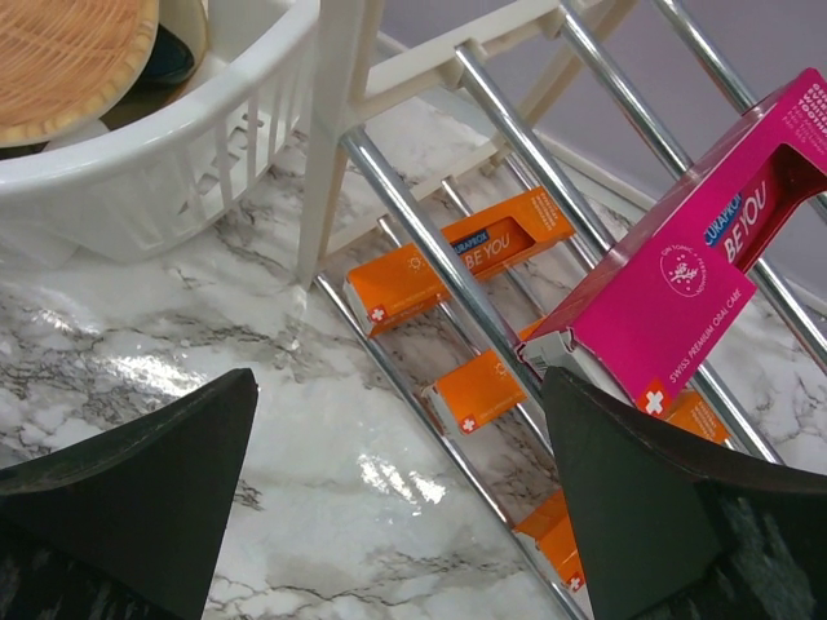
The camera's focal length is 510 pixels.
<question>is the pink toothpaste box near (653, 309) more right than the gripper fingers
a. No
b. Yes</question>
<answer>b</answer>
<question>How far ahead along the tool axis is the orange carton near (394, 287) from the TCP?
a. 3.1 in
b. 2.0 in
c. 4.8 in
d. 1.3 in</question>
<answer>c</answer>
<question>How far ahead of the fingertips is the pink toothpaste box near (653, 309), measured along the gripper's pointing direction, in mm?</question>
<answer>10 mm</answer>
